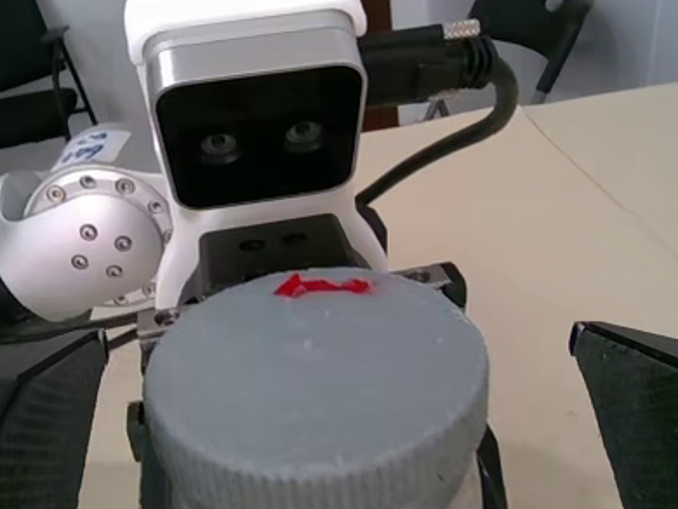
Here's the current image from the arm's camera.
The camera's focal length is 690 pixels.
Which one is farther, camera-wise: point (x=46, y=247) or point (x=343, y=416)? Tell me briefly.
In this photo, of point (x=46, y=247) and point (x=343, y=416), the more distant one is point (x=46, y=247).
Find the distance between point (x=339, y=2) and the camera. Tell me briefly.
Looking through the camera, point (x=339, y=2) is about 13.3 cm away.
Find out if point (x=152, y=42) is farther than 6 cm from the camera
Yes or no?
yes
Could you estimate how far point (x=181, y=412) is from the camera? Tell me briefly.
Point (x=181, y=412) is at a depth of 8.2 cm.
